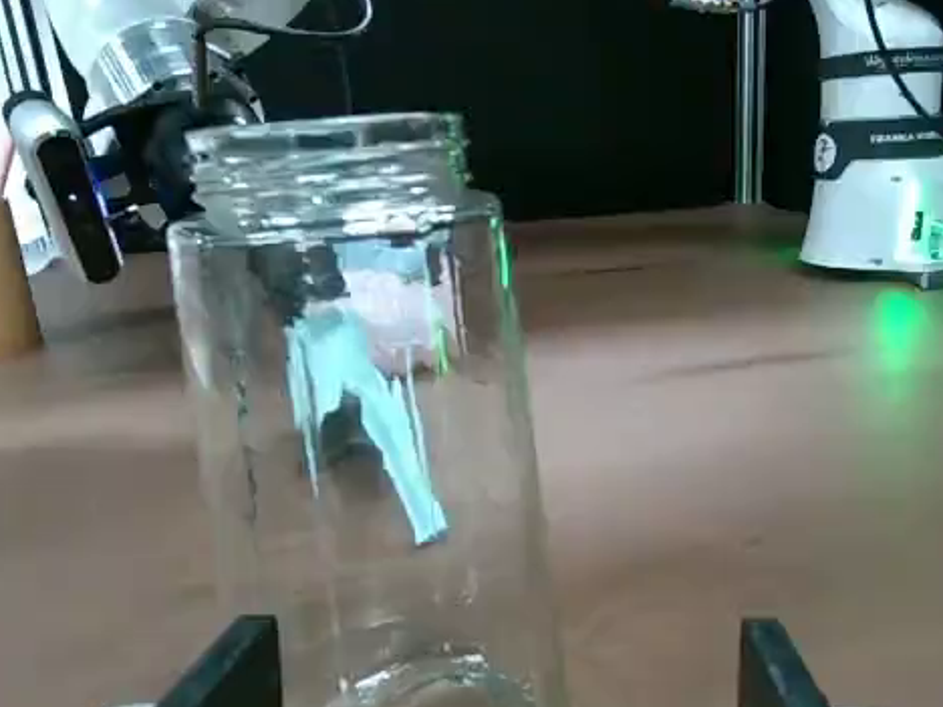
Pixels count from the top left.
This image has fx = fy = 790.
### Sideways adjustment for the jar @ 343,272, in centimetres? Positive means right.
-3.2

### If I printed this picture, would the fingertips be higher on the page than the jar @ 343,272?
no

